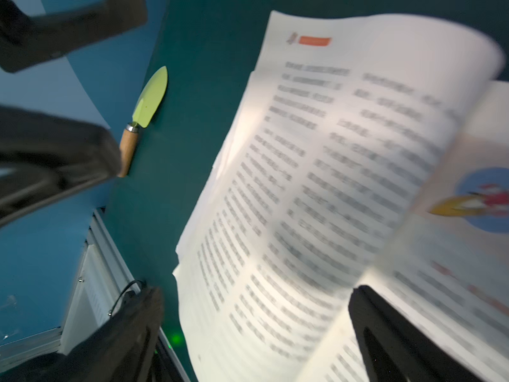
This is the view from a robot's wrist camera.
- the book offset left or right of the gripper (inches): right 3.2
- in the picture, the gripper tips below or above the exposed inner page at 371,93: below
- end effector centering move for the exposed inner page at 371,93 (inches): right 2.9; up 2.9
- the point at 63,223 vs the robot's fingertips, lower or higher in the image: higher
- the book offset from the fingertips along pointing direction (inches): 2.3
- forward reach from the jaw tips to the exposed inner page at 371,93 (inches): 3.3
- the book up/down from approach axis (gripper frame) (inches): up 1.2
